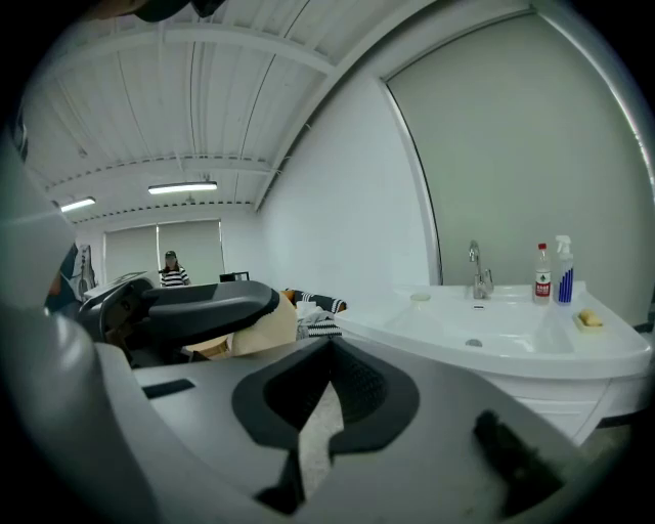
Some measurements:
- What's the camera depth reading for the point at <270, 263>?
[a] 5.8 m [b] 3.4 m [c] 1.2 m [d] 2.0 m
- [b]
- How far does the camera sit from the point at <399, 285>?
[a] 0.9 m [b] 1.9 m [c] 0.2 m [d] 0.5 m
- [a]
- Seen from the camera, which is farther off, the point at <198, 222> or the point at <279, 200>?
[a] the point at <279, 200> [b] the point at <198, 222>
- [b]
